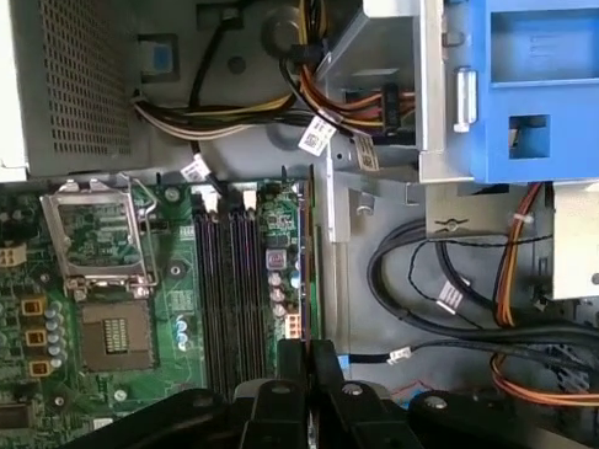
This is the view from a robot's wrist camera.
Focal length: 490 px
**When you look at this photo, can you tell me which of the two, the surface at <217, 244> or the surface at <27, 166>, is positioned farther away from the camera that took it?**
The surface at <217, 244>.

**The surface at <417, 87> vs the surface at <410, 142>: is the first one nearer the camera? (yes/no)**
Yes

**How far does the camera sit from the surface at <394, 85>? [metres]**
Approximately 0.250 m.

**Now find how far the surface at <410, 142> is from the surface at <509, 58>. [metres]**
Best guess: 0.138 m.

